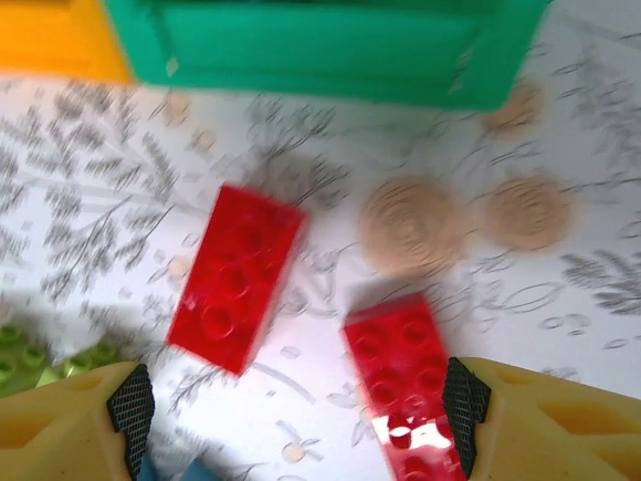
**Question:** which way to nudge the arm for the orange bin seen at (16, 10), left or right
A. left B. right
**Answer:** A

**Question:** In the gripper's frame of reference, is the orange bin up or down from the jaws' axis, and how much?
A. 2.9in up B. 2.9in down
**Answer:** A

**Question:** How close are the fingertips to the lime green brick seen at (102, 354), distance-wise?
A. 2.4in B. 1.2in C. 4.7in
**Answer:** C

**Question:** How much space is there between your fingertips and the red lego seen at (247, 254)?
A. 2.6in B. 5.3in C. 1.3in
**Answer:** A

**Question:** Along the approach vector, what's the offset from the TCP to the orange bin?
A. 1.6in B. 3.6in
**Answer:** B

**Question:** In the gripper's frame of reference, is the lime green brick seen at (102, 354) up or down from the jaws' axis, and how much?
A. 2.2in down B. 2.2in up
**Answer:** A

